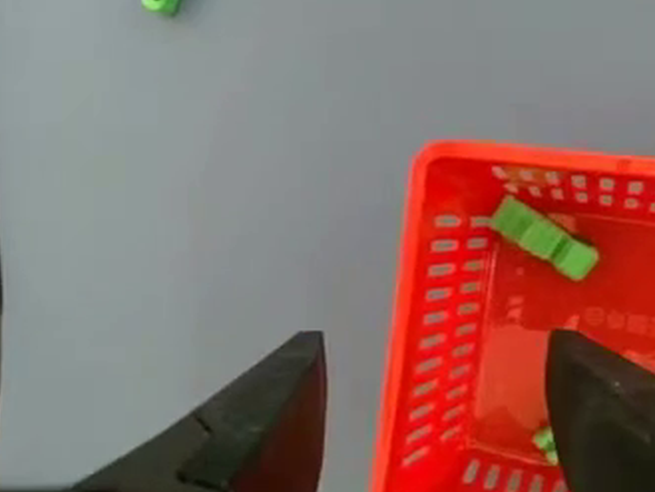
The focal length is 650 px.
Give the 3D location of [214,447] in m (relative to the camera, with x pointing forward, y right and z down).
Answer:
(0.066, -0.011, 0.020)

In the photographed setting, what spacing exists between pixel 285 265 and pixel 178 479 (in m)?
0.185

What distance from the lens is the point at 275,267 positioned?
246mm

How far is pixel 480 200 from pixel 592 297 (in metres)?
0.048

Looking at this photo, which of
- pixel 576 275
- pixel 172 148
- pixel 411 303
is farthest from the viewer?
pixel 172 148

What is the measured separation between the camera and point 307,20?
23.6 centimetres

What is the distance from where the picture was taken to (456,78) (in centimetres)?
21.3

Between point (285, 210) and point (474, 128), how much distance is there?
7.6cm

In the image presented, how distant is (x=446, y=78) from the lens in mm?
215

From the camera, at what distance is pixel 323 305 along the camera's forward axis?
23.8cm

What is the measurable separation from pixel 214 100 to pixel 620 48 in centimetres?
14.8

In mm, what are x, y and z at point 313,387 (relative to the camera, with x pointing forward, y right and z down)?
(87, -2, 19)

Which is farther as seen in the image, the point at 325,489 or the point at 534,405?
the point at 325,489

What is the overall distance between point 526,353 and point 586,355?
11.8cm

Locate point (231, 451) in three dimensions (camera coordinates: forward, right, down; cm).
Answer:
(6.5, -0.9, 2.1)

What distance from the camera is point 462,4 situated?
21.1 centimetres

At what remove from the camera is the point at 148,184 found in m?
0.270

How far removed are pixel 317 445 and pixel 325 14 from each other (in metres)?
0.179

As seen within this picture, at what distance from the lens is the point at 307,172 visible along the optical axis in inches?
9.39

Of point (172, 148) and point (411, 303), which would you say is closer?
point (411, 303)

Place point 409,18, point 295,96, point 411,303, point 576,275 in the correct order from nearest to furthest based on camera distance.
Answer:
point 411,303 → point 576,275 → point 409,18 → point 295,96

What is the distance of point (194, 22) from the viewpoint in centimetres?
25.7

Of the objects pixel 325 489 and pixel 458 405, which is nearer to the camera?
pixel 458 405
